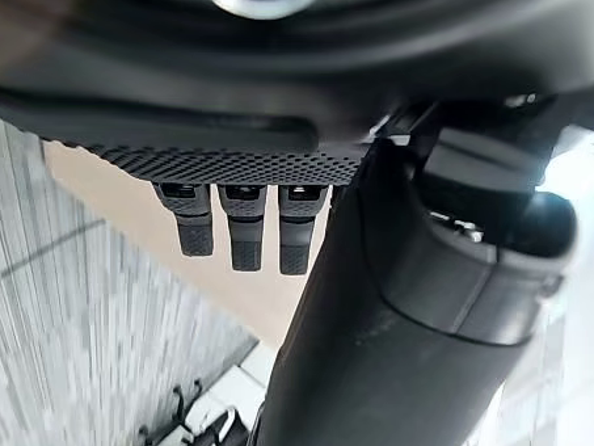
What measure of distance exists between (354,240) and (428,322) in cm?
1.5

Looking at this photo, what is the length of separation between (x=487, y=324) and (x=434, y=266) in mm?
11

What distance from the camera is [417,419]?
0.058 metres

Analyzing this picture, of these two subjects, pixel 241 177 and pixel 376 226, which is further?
pixel 241 177

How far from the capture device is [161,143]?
62 millimetres

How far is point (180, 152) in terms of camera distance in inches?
3.67

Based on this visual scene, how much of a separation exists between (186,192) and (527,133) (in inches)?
4.08

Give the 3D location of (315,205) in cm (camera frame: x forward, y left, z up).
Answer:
(14.4, -0.6, 0.6)

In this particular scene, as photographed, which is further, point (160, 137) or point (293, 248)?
point (293, 248)

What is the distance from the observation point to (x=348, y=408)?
0.060m

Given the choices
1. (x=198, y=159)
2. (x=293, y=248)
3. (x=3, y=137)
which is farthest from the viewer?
(x=3, y=137)

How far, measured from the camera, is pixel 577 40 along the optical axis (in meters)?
0.045

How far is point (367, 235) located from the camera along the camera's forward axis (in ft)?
0.183

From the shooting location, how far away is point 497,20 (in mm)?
43

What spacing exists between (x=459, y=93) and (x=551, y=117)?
0.012 meters

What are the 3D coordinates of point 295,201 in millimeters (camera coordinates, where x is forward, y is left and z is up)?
(143, 1, 7)

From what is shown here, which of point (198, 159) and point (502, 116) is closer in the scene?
point (502, 116)

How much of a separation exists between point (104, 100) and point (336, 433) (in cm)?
6.0

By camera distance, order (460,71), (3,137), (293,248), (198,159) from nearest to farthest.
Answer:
(460,71)
(198,159)
(293,248)
(3,137)

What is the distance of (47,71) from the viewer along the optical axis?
0.051 meters

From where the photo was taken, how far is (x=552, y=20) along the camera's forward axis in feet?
0.142

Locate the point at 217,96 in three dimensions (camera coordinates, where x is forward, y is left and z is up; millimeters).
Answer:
(53, 10, 16)

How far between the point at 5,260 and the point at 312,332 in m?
1.104
